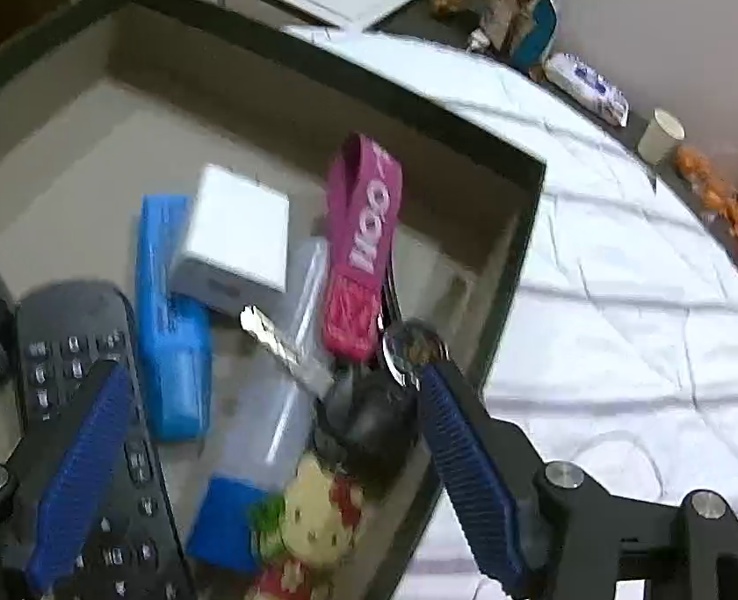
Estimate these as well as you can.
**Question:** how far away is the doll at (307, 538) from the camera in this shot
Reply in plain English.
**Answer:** The camera is separated from the doll at (307, 538) by 15.6 centimeters.

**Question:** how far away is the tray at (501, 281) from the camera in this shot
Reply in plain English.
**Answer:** The camera is separated from the tray at (501, 281) by 20.5 centimeters.

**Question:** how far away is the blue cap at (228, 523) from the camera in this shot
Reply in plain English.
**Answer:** The camera is separated from the blue cap at (228, 523) by 15.0 centimeters.

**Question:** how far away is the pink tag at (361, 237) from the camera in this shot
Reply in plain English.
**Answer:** The camera is separated from the pink tag at (361, 237) by 20.6 centimeters.

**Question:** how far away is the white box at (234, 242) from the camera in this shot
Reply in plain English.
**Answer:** The camera is separated from the white box at (234, 242) by 18.3 centimeters.

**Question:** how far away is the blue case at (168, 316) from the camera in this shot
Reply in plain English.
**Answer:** The camera is separated from the blue case at (168, 316) by 18.1 centimeters.

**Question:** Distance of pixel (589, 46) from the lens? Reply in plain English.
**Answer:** The picture puts pixel (589, 46) at a depth of 96.9 centimeters.

